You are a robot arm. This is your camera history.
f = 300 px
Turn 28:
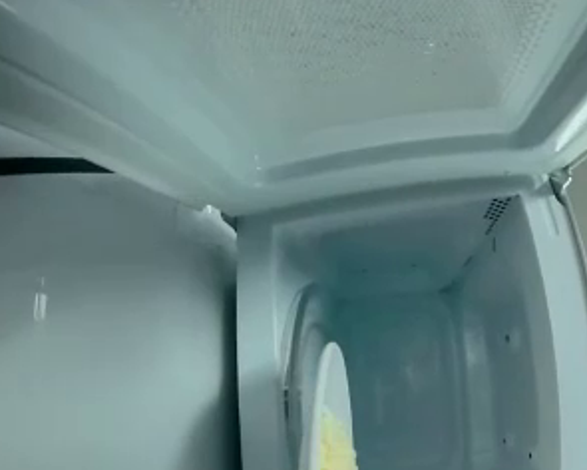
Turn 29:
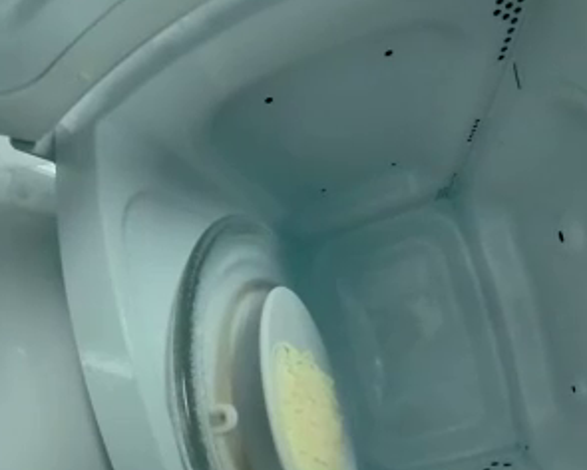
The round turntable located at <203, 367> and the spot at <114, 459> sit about 46 millimeters from each other.
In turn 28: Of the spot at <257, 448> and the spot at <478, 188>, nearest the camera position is the spot at <257, 448>.
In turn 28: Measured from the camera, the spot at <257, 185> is 177 millimeters away.
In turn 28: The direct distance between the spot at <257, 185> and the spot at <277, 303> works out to 77 millimeters.
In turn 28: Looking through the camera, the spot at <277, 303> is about 199 millimeters away.
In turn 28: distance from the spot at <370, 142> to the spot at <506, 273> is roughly 154 millimeters
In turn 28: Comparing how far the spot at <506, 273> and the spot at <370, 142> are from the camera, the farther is the spot at <506, 273>.
